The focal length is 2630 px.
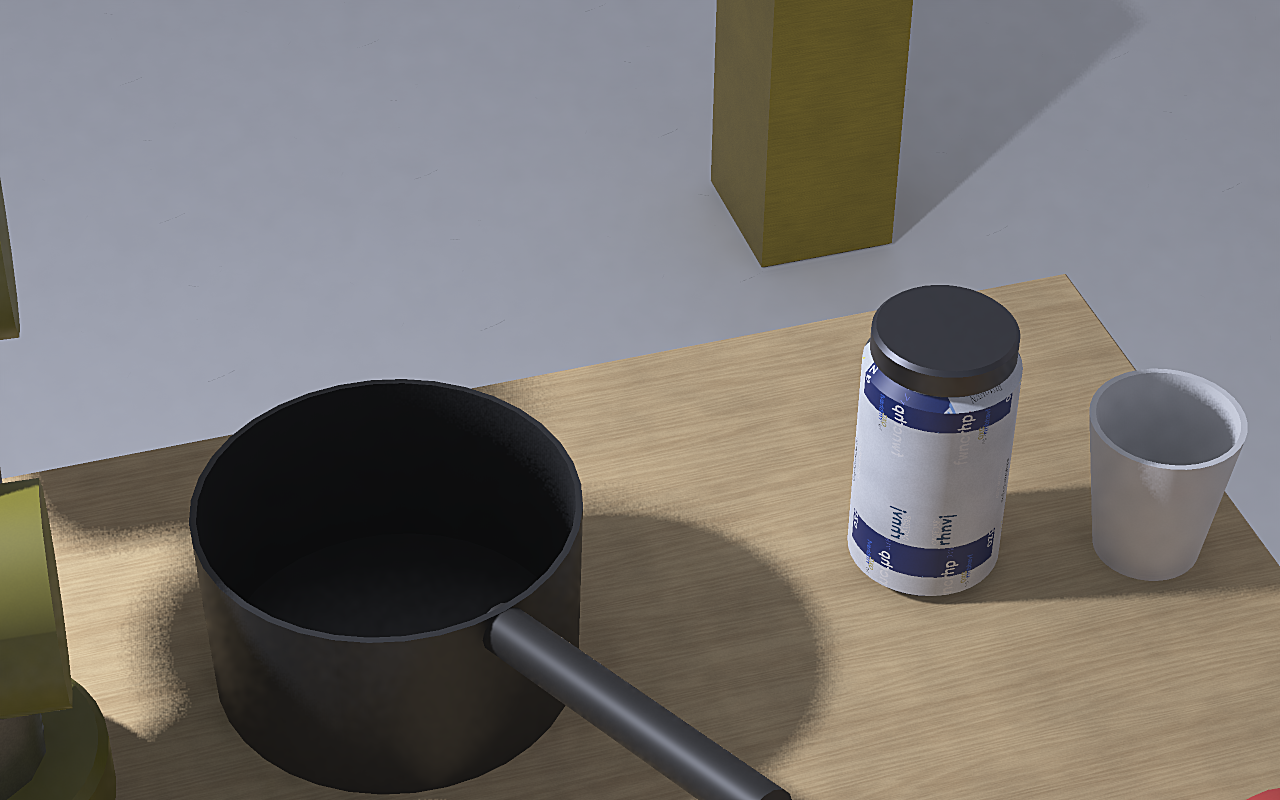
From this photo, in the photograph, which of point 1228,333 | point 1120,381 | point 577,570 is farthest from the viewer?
point 1228,333

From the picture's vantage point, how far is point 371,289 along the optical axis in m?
2.611

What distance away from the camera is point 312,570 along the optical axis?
1.237 meters

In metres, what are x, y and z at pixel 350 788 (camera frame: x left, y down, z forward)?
(0.125, 0.168, 1.135)

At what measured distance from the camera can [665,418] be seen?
1.330 meters

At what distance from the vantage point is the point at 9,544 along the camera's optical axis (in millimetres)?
1019

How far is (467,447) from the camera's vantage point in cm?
121.7

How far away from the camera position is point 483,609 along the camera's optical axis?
3.995ft

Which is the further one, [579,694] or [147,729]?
[147,729]

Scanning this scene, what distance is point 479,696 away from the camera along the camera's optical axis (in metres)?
1.111

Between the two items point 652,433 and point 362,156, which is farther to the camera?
point 362,156

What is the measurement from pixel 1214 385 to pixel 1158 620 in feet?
0.371

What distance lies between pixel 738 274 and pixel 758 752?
1.507 meters

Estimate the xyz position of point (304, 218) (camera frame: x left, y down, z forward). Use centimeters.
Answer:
(34.5, -18.7, 270.2)

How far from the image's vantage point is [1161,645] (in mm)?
1209

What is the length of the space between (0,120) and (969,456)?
1890 mm

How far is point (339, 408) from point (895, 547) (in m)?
0.263
